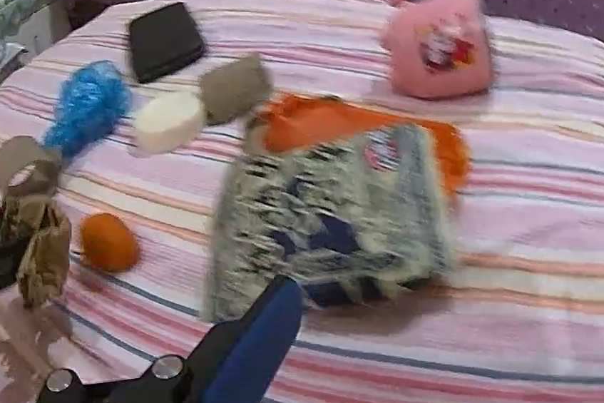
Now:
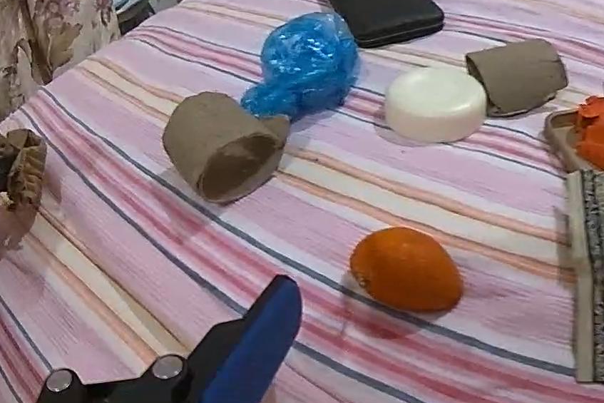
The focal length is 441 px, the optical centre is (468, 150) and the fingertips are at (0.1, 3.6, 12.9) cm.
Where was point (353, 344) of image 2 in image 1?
[78, 297]
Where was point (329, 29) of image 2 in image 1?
[98, 74]
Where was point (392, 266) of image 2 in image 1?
[90, 239]
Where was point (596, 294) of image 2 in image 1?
[216, 252]
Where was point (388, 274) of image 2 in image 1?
[89, 245]
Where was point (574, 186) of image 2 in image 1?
[227, 171]
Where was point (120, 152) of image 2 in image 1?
out of view
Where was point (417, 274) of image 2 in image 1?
[103, 244]
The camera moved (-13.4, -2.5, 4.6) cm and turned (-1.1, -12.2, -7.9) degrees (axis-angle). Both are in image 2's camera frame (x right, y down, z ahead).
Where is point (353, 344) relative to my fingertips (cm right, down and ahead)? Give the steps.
In image 1: (78, 297)
Lens distortion: too large to triangulate
Depth ≈ 14.7 cm
Right of the camera ≈ -4.2 cm
Down from the camera ≈ 7.2 cm
Offset = (right, down, depth) - fingertips = (-4.2, 7.2, 14.7) - (0.1, 3.6, 12.9) = (-4.3, 3.6, 1.8) cm
Is that point where the fingertips would close? no
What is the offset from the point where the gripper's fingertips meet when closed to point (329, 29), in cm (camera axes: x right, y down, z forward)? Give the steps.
In image 1: (98, 74)
Lens distortion: too large to triangulate
Depth ≈ 25.7 cm
Right of the camera ≈ -8.7 cm
Down from the camera ≈ -7.5 cm
Offset = (right, down, depth) - fingertips = (-8.7, -7.5, 25.7) - (0.1, 3.6, 12.9) = (-8.8, -11.1, 12.8) cm
Is that point where the fingertips would close? no
